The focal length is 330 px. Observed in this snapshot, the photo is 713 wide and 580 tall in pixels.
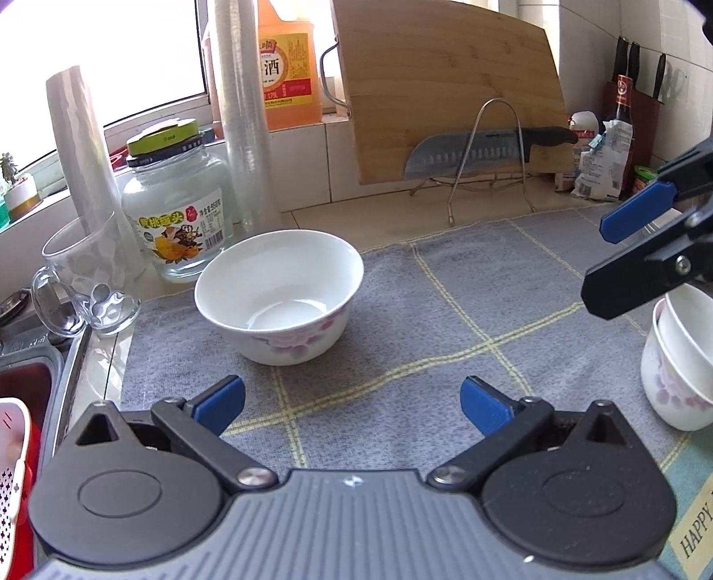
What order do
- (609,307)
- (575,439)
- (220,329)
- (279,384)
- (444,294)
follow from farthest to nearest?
(444,294)
(279,384)
(220,329)
(609,307)
(575,439)

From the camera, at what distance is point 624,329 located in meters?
0.219

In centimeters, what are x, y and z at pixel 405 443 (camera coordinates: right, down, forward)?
(2.9, 7.9, 16.9)

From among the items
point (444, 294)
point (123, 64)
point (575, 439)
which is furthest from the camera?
point (123, 64)

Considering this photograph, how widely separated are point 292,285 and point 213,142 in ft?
0.645

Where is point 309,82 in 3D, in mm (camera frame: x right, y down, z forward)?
(-51, -257, 331)

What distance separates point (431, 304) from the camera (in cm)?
25.8

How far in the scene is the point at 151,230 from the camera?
0.843 ft

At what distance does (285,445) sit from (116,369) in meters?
0.160

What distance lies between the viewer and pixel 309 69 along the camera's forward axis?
32.1 centimetres

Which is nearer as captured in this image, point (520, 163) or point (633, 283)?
point (633, 283)

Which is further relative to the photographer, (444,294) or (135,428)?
(444,294)

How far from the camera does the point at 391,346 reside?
22.3 centimetres

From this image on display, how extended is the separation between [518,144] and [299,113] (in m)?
0.274

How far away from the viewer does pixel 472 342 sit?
0.736ft

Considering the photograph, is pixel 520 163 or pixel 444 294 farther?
pixel 520 163

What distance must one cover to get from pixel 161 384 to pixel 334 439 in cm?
12.8

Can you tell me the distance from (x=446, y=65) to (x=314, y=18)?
0.557ft

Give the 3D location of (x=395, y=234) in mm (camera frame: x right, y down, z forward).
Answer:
(45, -71, 352)

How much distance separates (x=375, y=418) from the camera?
0.597 ft

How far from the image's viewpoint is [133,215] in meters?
0.247

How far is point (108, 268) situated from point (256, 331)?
0.174 metres

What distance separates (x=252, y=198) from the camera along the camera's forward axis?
1.073ft
